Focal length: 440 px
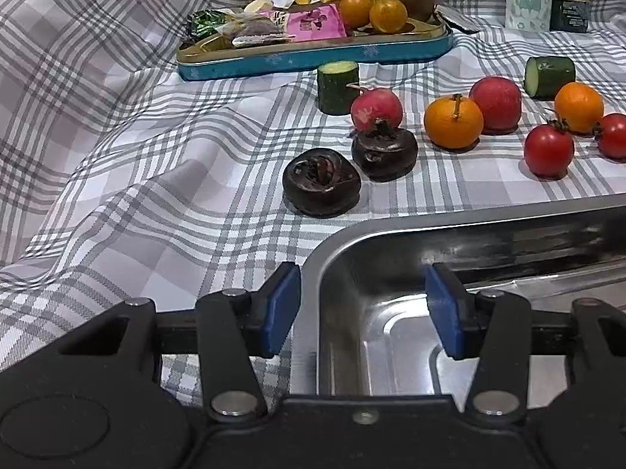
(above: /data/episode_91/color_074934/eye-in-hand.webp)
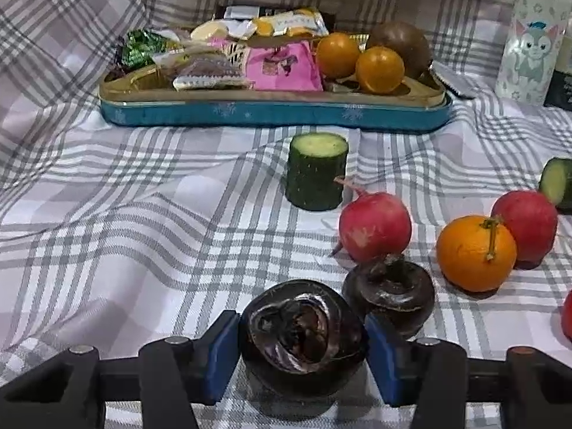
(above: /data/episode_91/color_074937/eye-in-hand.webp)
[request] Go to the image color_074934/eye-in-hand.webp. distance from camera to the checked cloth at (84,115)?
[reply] Approximately 0.365 meters.
